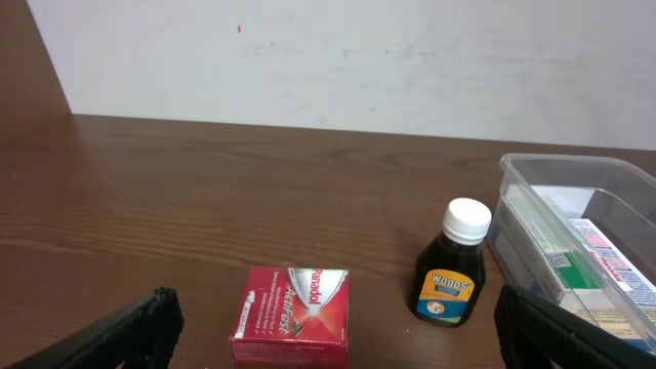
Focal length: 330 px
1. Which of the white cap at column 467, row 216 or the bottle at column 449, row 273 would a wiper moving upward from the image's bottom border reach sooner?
the bottle
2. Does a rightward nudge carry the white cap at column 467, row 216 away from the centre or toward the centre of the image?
away from the centre
